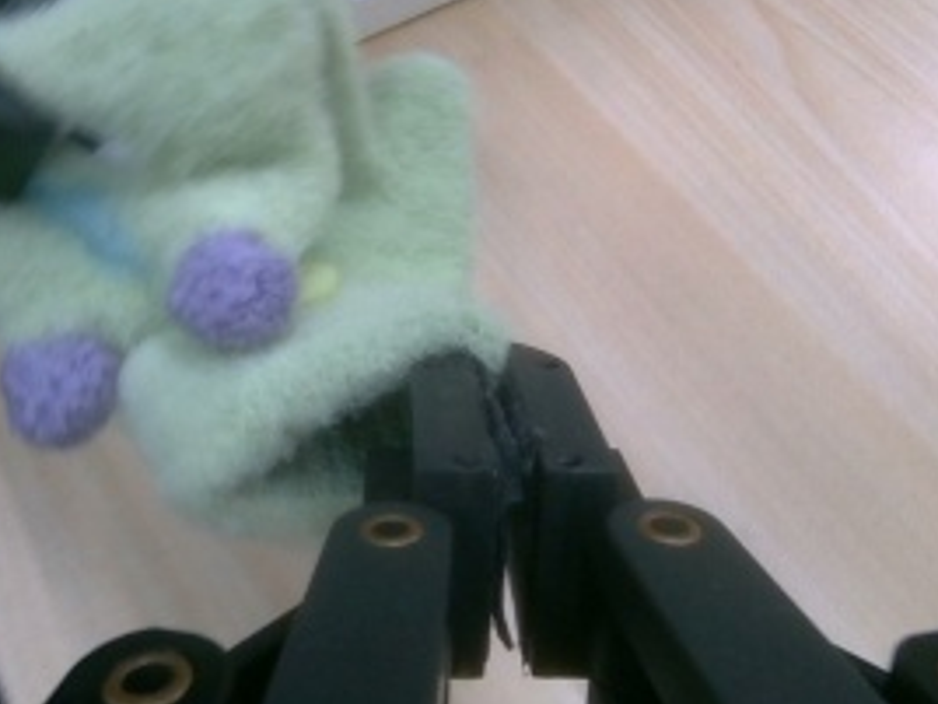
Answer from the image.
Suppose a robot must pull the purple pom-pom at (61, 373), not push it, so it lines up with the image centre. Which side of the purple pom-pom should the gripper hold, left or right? right
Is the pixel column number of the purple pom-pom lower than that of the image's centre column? yes
